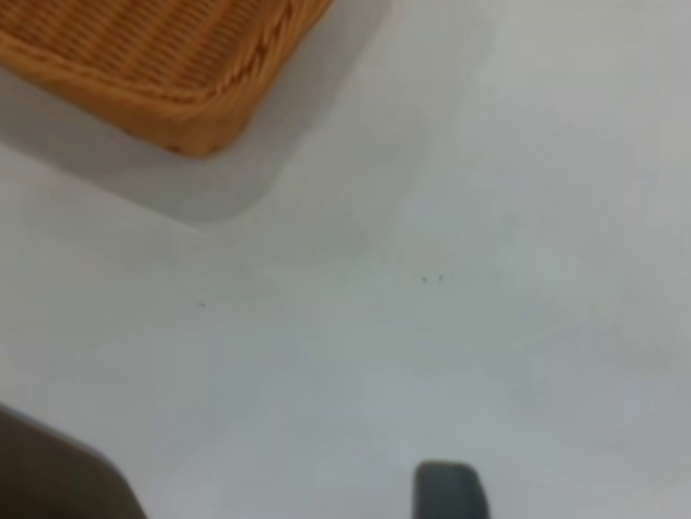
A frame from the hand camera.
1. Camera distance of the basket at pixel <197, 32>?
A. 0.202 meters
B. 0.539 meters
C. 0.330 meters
B
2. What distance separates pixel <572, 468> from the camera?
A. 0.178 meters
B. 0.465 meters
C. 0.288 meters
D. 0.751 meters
B
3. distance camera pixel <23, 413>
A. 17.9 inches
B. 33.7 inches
A
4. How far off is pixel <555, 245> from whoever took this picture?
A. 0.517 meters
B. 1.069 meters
A
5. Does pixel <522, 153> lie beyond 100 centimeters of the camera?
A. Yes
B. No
B
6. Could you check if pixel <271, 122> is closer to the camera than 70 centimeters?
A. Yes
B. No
A
